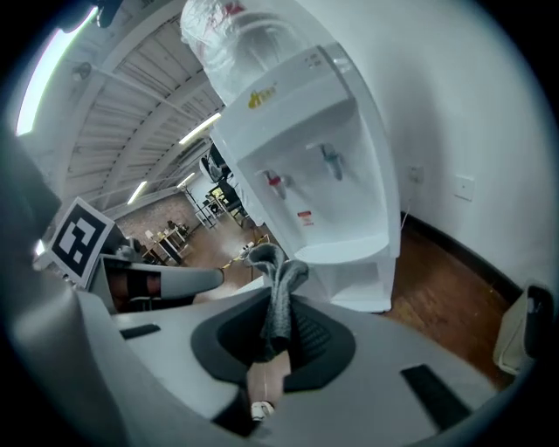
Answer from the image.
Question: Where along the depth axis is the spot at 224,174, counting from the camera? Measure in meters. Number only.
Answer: 1.603

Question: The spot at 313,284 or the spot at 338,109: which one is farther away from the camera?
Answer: spot at 313,284

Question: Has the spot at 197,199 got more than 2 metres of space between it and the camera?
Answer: yes

